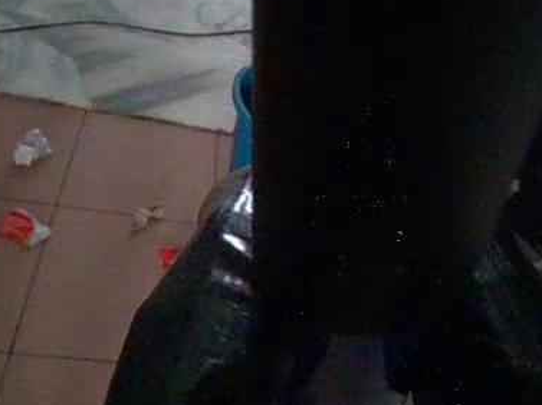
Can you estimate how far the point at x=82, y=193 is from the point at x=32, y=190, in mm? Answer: 86 mm
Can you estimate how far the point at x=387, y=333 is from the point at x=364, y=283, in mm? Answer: 10 mm
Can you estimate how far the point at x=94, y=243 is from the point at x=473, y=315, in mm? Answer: 1005 mm
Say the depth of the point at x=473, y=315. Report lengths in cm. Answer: 6.3 cm
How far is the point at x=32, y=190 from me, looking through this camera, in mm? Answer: 1055 mm
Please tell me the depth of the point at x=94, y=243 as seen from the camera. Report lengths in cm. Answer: 101.4 cm
